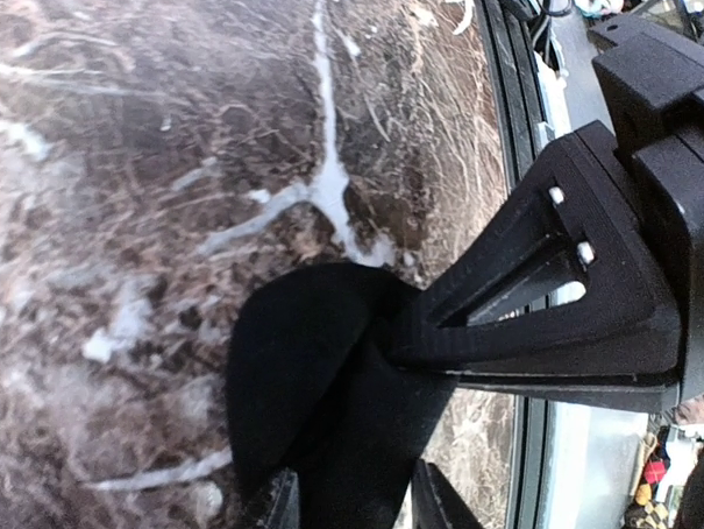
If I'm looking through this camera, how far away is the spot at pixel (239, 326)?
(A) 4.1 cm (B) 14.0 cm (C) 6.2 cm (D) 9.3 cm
D
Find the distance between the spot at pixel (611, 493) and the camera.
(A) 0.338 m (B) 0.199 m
A
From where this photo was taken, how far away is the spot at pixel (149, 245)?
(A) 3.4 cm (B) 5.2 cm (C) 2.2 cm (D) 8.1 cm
D
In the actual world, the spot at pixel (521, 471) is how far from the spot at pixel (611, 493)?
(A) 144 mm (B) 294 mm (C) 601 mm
B
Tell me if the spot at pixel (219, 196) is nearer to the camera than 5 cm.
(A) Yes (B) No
B
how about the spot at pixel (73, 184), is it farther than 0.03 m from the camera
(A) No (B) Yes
B
